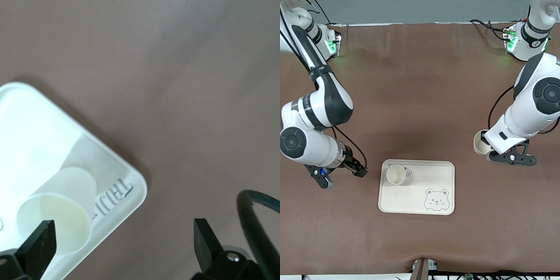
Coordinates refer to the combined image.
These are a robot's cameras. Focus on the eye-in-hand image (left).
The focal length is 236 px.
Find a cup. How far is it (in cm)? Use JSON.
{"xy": [60, 218], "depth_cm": 26.7}
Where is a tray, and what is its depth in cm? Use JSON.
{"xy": [11, 142], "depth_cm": 29.3}
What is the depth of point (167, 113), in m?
0.280
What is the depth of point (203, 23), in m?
0.249
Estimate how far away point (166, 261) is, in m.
0.350
